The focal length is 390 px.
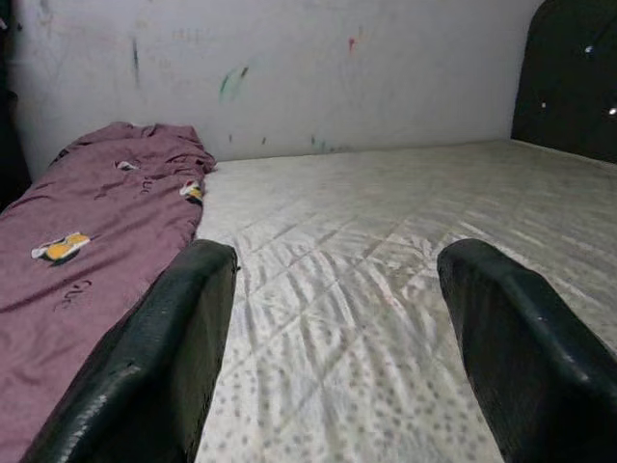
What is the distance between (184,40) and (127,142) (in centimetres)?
36.9

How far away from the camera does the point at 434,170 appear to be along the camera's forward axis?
1.200 metres

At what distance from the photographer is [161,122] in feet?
4.243

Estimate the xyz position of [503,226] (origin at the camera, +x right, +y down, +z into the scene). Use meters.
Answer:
(0.391, -0.001, 0.783)

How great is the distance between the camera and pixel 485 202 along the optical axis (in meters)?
0.917

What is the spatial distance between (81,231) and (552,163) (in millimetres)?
1328

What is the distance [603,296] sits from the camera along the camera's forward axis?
0.544m

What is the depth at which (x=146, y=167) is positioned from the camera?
3.555ft

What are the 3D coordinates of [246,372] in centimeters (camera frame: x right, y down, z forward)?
(-6.9, 16.1, 43.0)

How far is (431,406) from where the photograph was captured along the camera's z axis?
382mm

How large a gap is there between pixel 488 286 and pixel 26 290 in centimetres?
67.1

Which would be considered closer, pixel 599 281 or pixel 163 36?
pixel 599 281

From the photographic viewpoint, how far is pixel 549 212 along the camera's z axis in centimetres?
84.5

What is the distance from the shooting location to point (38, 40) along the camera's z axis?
1143 millimetres

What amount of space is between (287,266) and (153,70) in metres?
0.930

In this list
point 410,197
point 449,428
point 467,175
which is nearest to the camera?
point 449,428

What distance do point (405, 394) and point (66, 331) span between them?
15.79 inches

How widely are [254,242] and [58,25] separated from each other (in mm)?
968

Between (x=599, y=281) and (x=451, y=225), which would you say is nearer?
(x=599, y=281)

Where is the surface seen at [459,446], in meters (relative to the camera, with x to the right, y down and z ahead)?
(0.132, 0.192, 0.342)

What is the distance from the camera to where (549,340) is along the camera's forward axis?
0.205 feet

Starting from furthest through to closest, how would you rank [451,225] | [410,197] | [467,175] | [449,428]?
[467,175]
[410,197]
[451,225]
[449,428]

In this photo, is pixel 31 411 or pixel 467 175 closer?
pixel 31 411
